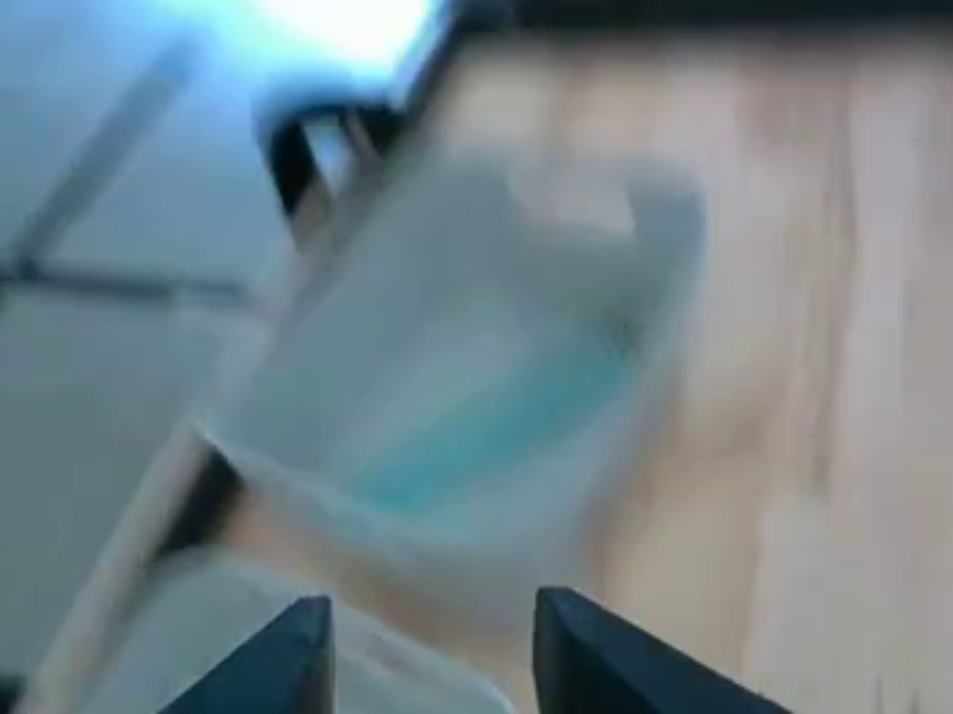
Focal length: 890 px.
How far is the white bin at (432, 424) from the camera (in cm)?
38.4
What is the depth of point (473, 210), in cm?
43.8
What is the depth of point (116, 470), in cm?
153.1
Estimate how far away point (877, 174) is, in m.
0.432
